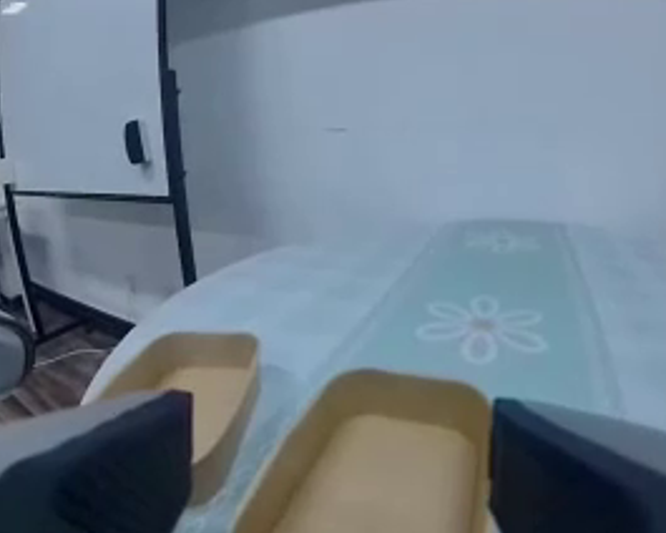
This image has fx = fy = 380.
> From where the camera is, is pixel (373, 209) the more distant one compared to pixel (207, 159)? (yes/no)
No.
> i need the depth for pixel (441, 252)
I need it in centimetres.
Approximately 70.7 cm.
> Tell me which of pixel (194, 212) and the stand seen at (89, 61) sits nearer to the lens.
The stand seen at (89, 61).
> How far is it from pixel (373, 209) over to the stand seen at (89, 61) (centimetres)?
Approximately 97.9 cm.
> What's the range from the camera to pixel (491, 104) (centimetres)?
Approximately 82.1 cm.
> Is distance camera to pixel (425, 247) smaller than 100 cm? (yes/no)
Yes.
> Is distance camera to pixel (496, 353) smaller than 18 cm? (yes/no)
No.
